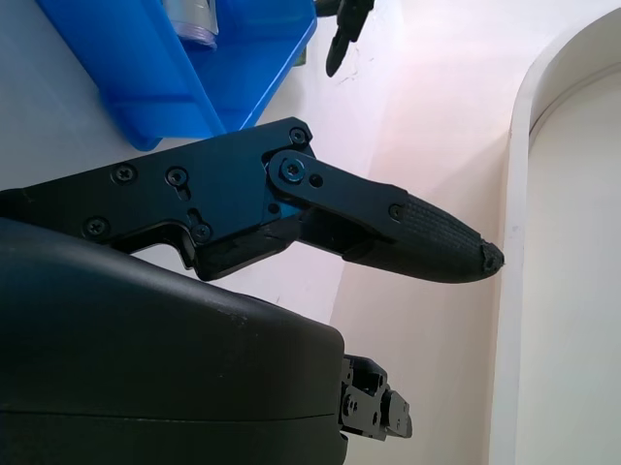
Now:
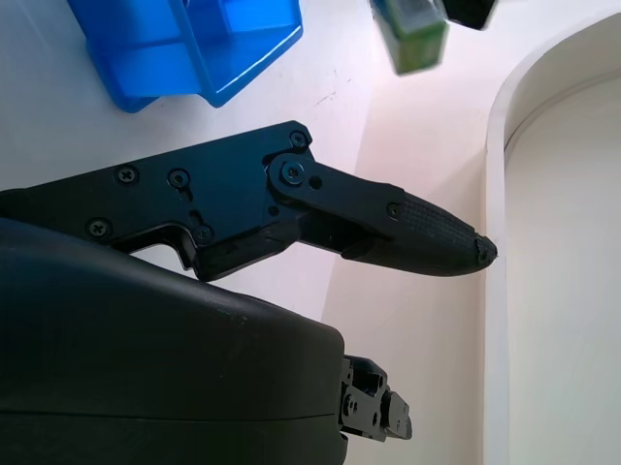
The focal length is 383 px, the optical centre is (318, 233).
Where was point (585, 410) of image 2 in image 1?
[599, 401]
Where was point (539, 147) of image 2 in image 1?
[567, 132]
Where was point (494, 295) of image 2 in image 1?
[511, 284]
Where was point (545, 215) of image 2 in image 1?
[570, 203]
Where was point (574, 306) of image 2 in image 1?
[595, 297]
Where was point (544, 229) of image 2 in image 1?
[568, 217]
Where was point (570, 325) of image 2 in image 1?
[588, 316]
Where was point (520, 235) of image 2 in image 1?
[542, 223]
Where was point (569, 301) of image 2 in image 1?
[589, 292]
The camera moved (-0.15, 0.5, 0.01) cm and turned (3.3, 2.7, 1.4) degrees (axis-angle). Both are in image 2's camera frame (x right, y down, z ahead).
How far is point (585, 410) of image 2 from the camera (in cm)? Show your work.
In image 1: (599, 401)
Lens distortion: small
With the camera's turn undone = (599, 401) rotated by (-3.3, -2.7, -1.4) degrees = (583, 415)
Disparity in y = 415 - 410 = 5 px, too small to triangulate
Depth by eye ≈ 35.8 cm
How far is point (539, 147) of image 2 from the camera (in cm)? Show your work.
In image 1: (567, 132)
Lens distortion: small
With the camera's turn undone = (567, 132) rotated by (-3.3, -2.7, -1.4) degrees = (537, 152)
Disparity in y = 152 - 147 = 5 px, too small to triangulate
Depth by eye ≈ 45.4 cm
